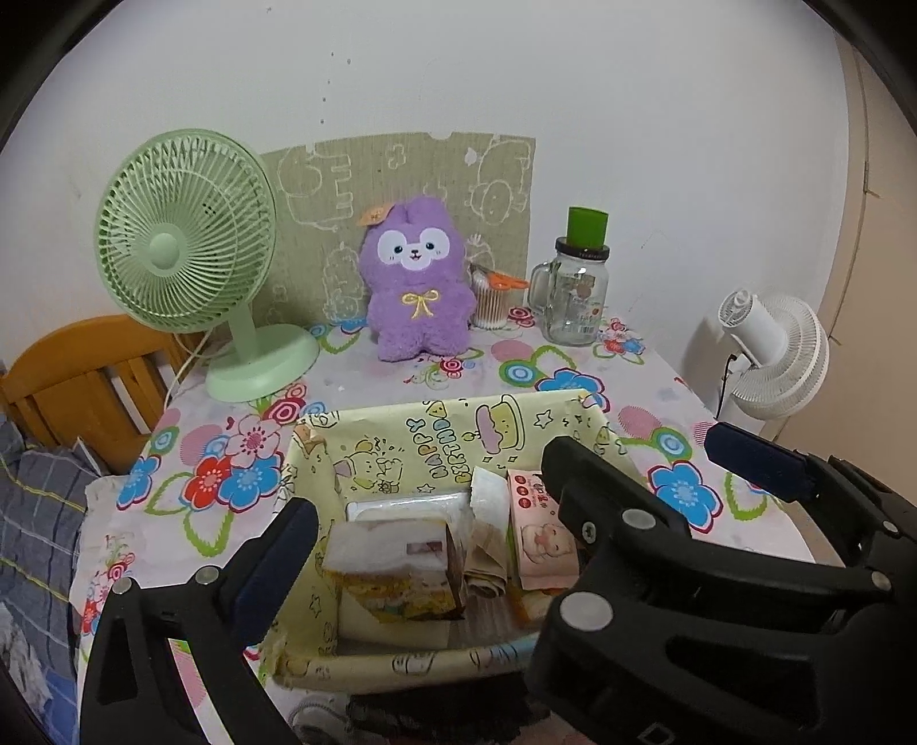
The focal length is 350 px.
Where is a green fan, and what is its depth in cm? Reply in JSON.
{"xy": [186, 218], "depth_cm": 20.6}
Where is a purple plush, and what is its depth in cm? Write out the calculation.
Pixel: (422, 304)
Edge pixels: (368, 286), (464, 272)
Size in the image = sqrt((464 - 368)^2 + (286 - 272)^2) = 97 px
True size ≈ 12.4 cm
Depth = focal length * true size / size in the image = 350 * 12.4 / 97 = 44.7 cm
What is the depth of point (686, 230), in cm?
53.3
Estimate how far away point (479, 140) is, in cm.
40.6
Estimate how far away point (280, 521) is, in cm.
9.1
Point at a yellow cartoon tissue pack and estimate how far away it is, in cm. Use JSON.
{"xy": [399, 567], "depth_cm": 12.2}
